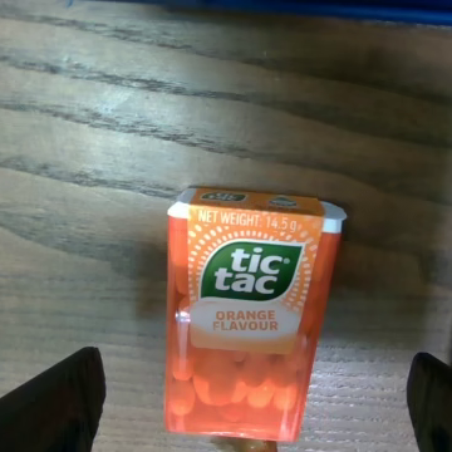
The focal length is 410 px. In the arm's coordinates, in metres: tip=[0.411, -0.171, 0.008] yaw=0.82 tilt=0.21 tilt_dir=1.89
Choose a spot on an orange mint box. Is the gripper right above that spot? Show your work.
Orange mint box: pixel (246, 319)
Where the gripper would land: (248, 369)
Offset right in the image ≈ 0.000 m
Offset up in the image ≈ 0.013 m
Image right, in the arm's axes = (cos(yaw), sin(yaw)) = (cos(0.82), sin(0.82)) = (0.682, 0.731)
Image up, in the arm's axes = (-sin(yaw), cos(yaw)) = (-0.731, 0.682)
Move = offset right * image right + offset up * image up = 0.000 * (0.682, 0.731) + 0.013 * (-0.731, 0.682) = (-0.010, 0.009) m
New position = tip + move = (0.411, -0.171) + (-0.010, 0.009) = (0.401, -0.162) m
Distance to move = sqrt((-0.010)^2 + 0.009^2) = 0.013 m
Lined up (within 0.02 m)? 0.013 < 0.02, so yes
